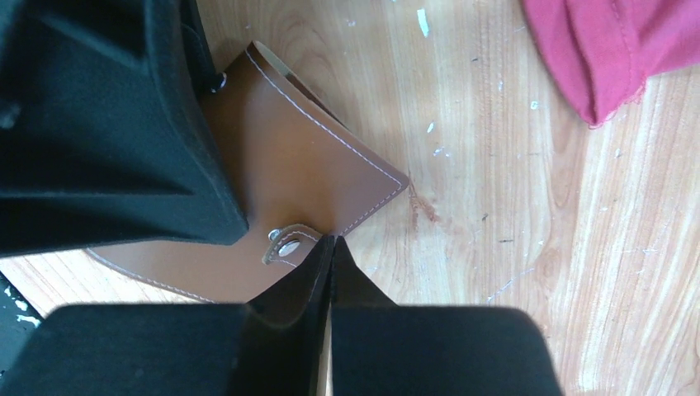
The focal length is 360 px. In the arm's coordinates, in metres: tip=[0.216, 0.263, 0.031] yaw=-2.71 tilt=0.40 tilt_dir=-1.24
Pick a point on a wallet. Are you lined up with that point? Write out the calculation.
Wallet: pixel (312, 181)
Spot straight below the gripper: (332, 225)
Gap right in the image: about -0.006 m
Gap up in the image: about 0.032 m
Image right, in the arm's axes = (cos(yaw), sin(yaw)) = (cos(-2.71), sin(-2.71)) = (-0.908, -0.418)
Image up, in the arm's axes = (-sin(yaw), cos(yaw)) = (0.418, -0.908)
Move = gap right * image right + gap up * image up = -0.006 * (-0.908, -0.418) + 0.032 * (0.418, -0.908) = (0.019, -0.027) m
New position = tip + move = (0.216, 0.263) + (0.019, -0.027) = (0.235, 0.236) m
Distance to move = sqrt(0.019^2 + (-0.027)^2) = 0.033 m
Lined up (within 0.02 m)? 0.033 >= 0.02, so no
